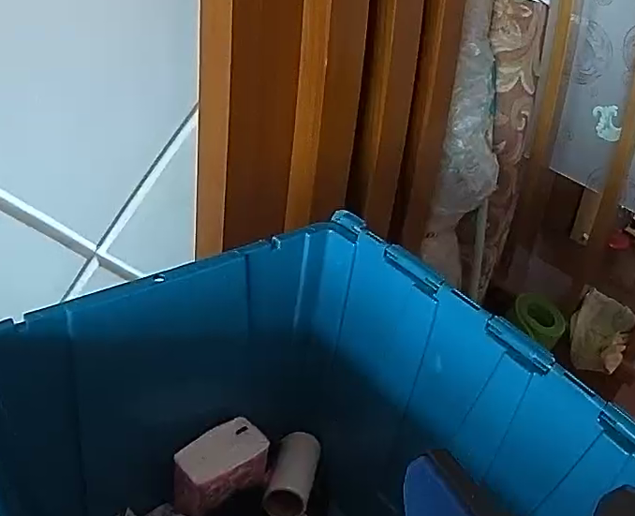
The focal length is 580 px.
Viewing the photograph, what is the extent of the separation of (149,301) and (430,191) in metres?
0.716

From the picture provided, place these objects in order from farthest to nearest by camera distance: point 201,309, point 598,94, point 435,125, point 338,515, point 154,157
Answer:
point 598,94, point 435,125, point 154,157, point 338,515, point 201,309

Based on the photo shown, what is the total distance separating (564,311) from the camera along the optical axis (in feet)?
4.828

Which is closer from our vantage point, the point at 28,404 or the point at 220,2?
the point at 28,404

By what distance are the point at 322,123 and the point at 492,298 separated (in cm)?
89.4

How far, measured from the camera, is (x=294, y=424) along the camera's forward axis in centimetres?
64.0

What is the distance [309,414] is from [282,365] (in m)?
0.080

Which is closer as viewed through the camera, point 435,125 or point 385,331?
point 385,331

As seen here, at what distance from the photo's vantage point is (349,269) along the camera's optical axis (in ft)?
1.808

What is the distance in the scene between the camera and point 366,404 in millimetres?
566

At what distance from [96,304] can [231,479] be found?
0.225 meters

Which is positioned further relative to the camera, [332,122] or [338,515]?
[332,122]

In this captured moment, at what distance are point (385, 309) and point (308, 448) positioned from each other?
19.1cm

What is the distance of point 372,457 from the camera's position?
1.865 ft

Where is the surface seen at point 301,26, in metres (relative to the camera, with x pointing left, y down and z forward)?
(0.009, -0.292, 0.695)

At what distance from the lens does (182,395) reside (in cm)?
51.1

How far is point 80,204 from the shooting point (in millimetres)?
690

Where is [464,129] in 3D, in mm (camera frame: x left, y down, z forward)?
(-289, -242, 1068)

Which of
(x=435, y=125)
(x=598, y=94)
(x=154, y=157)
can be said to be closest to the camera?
(x=154, y=157)

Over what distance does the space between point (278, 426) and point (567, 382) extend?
339 mm

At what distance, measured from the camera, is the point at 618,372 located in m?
1.333

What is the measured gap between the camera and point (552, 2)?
1170 mm

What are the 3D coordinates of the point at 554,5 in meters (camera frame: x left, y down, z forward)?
(-0.586, -0.573, 1.176)
